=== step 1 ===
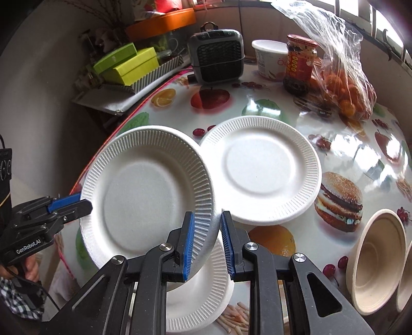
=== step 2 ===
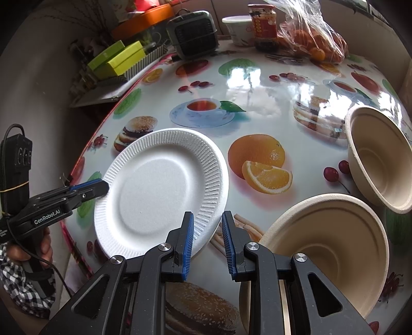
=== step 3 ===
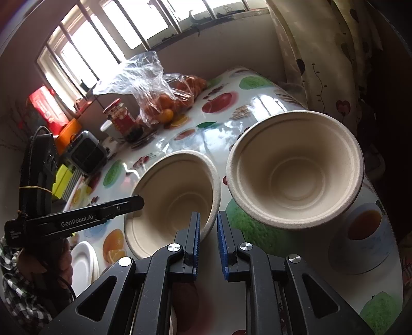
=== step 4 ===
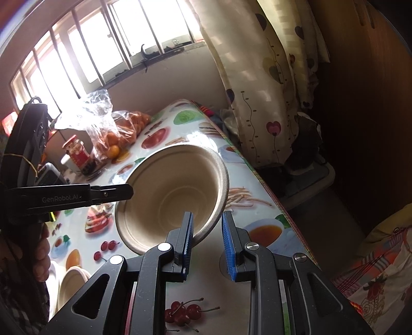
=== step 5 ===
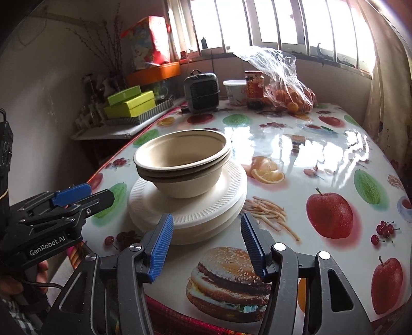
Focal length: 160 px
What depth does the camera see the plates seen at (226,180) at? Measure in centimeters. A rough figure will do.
22 cm
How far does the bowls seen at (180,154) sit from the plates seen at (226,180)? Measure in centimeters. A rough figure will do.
9 cm
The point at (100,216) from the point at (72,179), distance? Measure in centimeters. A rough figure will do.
98 cm
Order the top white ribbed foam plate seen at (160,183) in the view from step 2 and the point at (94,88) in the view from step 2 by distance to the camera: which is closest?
The top white ribbed foam plate seen at (160,183) in the view from step 2
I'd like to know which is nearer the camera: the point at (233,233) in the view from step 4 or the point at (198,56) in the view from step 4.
The point at (233,233) in the view from step 4
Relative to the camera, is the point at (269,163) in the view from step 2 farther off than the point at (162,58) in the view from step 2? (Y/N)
N
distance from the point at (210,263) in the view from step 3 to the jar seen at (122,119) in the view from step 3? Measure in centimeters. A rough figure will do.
42 cm
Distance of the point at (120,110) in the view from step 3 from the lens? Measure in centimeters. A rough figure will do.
37 cm
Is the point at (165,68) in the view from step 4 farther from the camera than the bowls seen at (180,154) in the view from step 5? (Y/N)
Y
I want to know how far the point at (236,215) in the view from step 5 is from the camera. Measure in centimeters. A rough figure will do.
18 cm
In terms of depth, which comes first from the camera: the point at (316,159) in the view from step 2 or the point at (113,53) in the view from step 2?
The point at (316,159) in the view from step 2
